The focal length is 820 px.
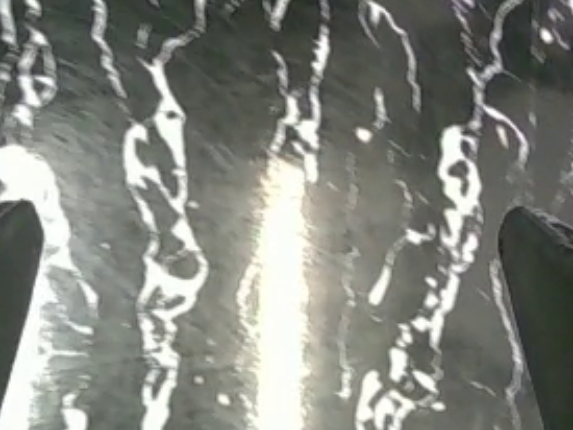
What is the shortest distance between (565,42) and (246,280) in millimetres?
232

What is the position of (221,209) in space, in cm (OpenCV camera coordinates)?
(-2.7, -0.3, 34.2)

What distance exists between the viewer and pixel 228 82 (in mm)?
338

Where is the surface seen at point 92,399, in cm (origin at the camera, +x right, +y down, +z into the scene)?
(-7.4, 7.0, 32.0)

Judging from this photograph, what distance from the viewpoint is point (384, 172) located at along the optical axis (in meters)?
0.384

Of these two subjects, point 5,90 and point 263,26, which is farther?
point 263,26

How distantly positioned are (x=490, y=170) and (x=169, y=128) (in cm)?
17.9

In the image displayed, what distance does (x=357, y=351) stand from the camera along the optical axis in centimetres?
38.5

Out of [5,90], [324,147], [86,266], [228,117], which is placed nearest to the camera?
[5,90]

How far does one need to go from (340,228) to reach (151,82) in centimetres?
11.2

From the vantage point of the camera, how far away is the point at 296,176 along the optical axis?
36.0 centimetres

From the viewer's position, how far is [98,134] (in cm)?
31.1

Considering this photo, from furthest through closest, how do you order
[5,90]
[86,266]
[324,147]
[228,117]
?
[324,147] → [228,117] → [86,266] → [5,90]

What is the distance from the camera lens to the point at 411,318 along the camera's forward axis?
40.1 cm

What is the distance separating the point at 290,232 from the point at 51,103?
11.9cm

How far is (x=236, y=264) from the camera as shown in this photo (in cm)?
34.8

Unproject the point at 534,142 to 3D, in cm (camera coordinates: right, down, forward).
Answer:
(13.4, -3.9, 43.7)

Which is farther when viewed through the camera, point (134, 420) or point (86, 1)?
point (134, 420)

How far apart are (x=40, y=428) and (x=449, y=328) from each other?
202mm

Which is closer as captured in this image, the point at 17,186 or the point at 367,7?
the point at 17,186

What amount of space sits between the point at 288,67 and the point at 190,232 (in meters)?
0.084

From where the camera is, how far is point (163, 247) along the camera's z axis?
33.0cm

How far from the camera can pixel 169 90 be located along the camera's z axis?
32.5cm
